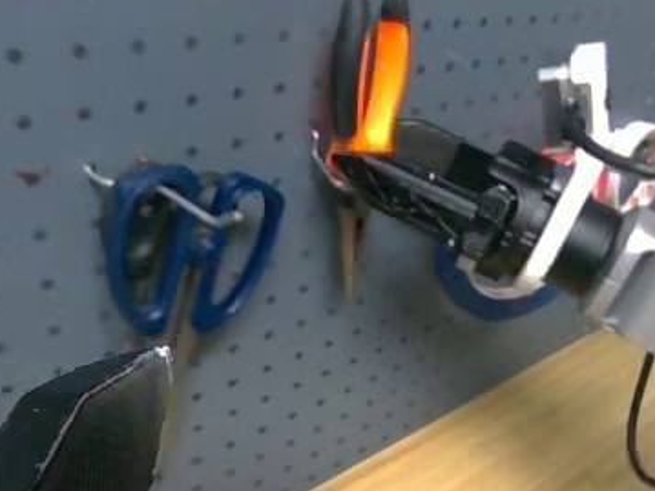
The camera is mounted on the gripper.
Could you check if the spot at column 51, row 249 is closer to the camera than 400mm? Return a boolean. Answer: true
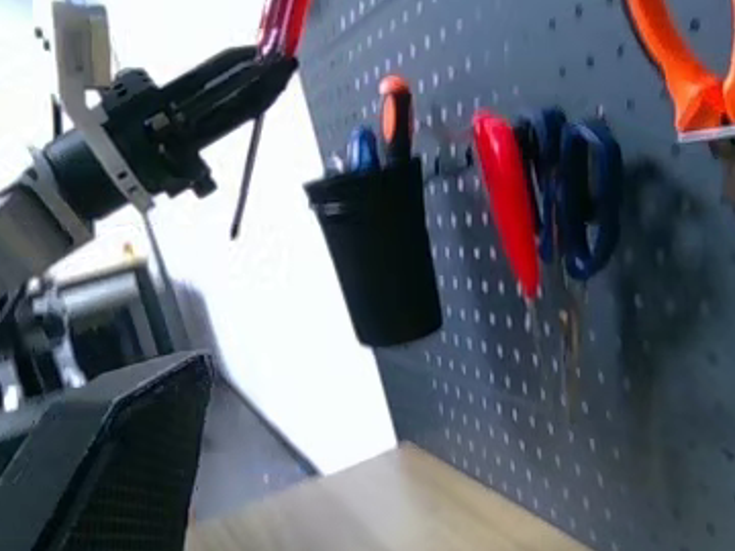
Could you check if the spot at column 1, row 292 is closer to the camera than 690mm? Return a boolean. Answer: true
